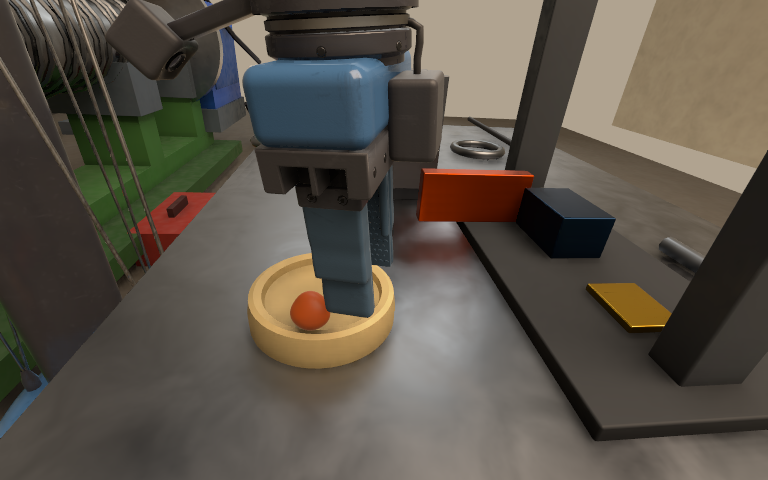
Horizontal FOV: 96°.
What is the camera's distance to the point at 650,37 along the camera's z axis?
5494 mm

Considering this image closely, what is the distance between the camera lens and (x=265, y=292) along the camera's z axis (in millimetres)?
294

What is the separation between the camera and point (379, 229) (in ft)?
0.751

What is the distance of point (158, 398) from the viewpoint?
226 millimetres

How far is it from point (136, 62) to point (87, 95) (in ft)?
7.541

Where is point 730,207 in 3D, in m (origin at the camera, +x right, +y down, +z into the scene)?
(2.853, -0.268, 2.867)

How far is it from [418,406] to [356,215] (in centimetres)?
14.5

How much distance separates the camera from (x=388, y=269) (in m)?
0.373

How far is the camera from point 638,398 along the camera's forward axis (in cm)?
22.9

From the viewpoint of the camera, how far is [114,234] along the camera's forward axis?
5.183 feet

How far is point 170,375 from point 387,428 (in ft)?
0.506

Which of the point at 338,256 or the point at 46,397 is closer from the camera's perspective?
the point at 338,256

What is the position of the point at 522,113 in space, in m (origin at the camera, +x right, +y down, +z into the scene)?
(0.179, -0.164, 0.451)

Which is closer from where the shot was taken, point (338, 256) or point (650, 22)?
point (338, 256)

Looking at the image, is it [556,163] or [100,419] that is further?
[556,163]

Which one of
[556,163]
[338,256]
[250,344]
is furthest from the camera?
[556,163]

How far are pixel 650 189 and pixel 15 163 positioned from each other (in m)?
3.996

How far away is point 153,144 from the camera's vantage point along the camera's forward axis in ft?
6.832

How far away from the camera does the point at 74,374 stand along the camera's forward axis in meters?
0.238

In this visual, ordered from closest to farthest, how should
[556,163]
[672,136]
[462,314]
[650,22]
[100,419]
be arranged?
[100,419] → [462,314] → [556,163] → [672,136] → [650,22]

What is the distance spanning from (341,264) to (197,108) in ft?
10.100

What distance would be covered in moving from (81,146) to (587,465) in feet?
8.614

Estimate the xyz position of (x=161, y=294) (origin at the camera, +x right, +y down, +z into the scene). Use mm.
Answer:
(-202, 50, 316)
